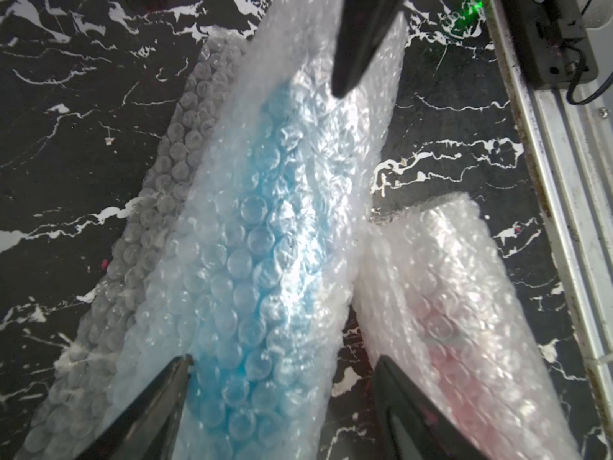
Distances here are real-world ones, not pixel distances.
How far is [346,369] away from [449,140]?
17.1 centimetres

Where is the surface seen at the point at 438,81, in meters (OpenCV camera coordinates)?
(0.101, -0.108, 0.208)

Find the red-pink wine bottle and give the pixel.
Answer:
(450, 303)

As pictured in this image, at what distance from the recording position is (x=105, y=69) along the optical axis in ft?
0.446

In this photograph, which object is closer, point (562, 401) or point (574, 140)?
point (562, 401)

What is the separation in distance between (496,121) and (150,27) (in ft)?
0.852

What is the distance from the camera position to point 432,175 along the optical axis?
0.638 feet

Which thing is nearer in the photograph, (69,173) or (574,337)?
(69,173)

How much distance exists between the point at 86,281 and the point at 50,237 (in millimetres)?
28

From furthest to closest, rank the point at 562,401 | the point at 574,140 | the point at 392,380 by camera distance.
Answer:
the point at 574,140 > the point at 562,401 > the point at 392,380

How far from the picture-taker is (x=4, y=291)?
0.112 metres

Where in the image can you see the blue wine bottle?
(263,239)

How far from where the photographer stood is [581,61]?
0.242m

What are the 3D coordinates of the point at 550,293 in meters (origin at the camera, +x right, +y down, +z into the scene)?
(0.182, 0.045, 0.213)

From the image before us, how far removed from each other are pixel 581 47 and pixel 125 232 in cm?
38.5

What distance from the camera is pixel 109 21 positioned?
0.139 metres

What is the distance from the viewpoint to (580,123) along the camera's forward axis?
244 mm

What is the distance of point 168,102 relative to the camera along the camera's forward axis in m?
0.144

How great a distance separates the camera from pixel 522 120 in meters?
0.228
